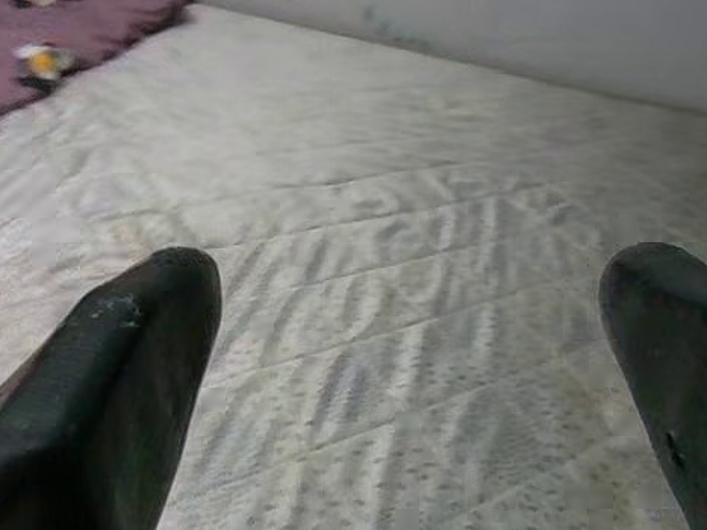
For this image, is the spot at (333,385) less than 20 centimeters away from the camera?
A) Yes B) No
B) No
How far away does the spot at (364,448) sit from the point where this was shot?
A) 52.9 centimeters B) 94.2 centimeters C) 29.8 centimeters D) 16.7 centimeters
A) 52.9 centimeters
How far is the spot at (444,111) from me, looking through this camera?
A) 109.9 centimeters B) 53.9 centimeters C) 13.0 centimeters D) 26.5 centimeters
A) 109.9 centimeters
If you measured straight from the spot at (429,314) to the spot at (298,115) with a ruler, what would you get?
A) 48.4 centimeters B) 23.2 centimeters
A) 48.4 centimeters
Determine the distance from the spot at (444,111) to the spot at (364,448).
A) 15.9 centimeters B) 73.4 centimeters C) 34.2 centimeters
B) 73.4 centimeters
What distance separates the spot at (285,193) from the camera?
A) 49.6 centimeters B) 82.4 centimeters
B) 82.4 centimeters
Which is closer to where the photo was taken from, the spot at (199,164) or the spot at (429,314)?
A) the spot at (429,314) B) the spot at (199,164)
A) the spot at (429,314)
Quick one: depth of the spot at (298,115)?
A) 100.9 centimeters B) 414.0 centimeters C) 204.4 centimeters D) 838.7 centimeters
A) 100.9 centimeters
